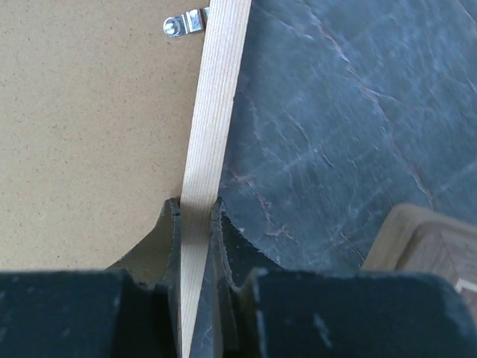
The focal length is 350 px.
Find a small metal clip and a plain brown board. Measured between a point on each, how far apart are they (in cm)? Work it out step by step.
Small metal clip: pixel (183, 24), depth ≈ 14.0 cm
Plain brown board: pixel (30, 79), depth ≈ 14.7 cm
Difference in the image plane ≈ 6.9 cm
Depth difference = 14.7 - 14.0 = 0.7 cm
Total distance = √(difference in the image plane² + depth difference²) = √(6.9² + 0.7²) = 6.9 cm
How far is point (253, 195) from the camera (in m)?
0.161
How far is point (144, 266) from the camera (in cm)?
7.9
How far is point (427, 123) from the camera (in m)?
0.150
